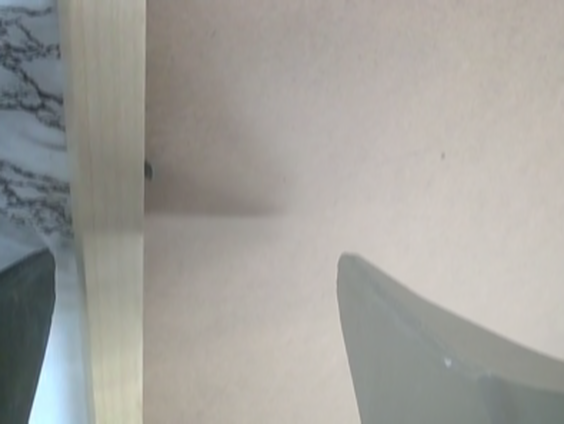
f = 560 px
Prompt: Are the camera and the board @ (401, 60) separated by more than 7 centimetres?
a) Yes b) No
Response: a

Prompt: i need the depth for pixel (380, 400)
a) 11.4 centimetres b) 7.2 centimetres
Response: a

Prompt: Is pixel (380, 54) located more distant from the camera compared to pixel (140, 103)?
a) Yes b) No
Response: a

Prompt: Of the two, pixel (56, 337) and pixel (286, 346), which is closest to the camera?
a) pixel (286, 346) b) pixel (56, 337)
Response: b

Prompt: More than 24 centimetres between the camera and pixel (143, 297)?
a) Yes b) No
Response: b

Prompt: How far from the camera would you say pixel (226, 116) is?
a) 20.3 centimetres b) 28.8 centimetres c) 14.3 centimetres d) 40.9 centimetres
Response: c

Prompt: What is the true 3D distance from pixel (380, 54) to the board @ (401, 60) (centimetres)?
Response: 0.8 centimetres.

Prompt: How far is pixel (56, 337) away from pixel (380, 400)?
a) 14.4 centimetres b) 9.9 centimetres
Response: b

